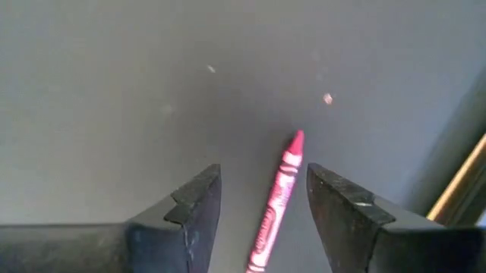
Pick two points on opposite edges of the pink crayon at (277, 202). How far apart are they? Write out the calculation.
True span: about 1.0 cm
Edges: (268, 199), (286, 205)
Span in the image = sqrt((286 - 268)^2 + (205 - 199)^2) = 19 px
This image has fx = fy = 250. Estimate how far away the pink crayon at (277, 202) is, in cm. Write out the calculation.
Depth = focal length * true span / span in the image = 250 * 1.0 / 19 = 13.2 cm
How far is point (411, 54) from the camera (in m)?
0.126
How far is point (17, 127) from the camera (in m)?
0.123
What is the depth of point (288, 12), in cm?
11.9
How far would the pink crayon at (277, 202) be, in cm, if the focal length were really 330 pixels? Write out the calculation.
Depth = focal length * true span / span in the image = 330 * 1.0 / 19 = 17.4 cm
